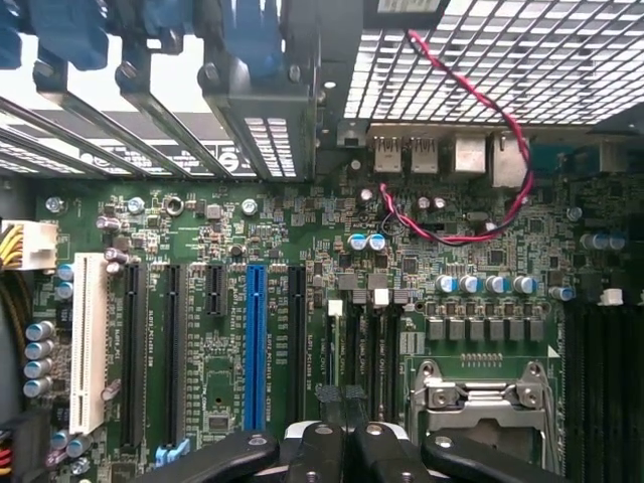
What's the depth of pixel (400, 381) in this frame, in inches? 8.1
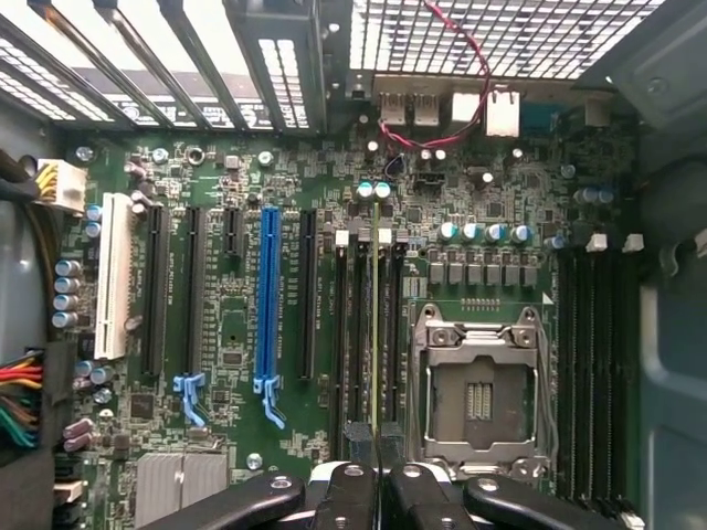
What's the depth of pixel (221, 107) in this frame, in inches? 8.3
